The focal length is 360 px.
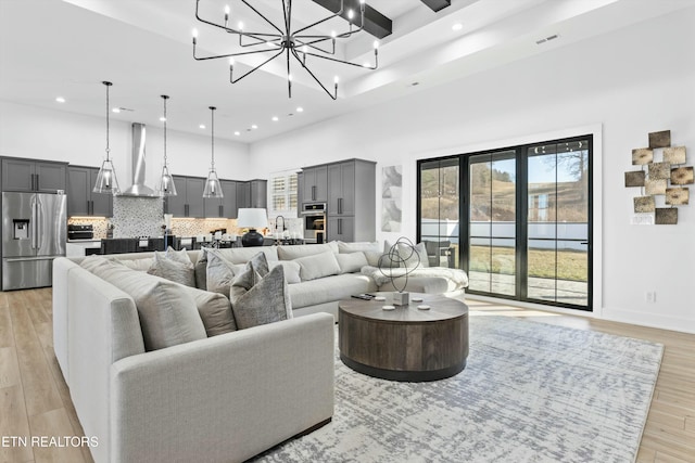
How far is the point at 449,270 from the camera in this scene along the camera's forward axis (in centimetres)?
469

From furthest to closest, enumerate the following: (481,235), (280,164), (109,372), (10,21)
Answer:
(280,164) > (481,235) > (10,21) > (109,372)

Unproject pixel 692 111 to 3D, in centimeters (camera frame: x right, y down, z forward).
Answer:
(355, -124, 375)

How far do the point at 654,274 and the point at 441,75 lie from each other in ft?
12.2

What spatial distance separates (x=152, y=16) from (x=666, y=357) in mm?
6132

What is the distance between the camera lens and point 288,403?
5.73 ft

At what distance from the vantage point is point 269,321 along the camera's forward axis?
182 cm

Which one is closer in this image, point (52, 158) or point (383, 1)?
point (383, 1)

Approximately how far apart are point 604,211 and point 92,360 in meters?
5.07

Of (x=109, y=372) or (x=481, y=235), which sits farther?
(x=481, y=235)

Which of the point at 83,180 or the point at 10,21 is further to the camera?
the point at 83,180

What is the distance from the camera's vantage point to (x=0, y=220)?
6.00m

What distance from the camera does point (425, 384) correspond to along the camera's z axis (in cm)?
251

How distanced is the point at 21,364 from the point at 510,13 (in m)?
5.93

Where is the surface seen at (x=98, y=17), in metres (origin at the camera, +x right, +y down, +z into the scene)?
(-2.64, -2.27, 3.86)

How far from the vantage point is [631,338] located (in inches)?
139

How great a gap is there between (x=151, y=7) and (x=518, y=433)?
5274 mm

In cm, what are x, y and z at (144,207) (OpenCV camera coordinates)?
(-452, -53, 813)

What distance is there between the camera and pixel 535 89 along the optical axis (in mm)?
4859

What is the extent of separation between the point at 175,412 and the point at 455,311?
204cm

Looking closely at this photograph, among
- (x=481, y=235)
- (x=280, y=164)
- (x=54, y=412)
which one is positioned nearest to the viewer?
(x=54, y=412)

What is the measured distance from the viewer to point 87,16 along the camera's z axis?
3.85 meters

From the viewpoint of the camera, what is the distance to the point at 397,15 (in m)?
4.83
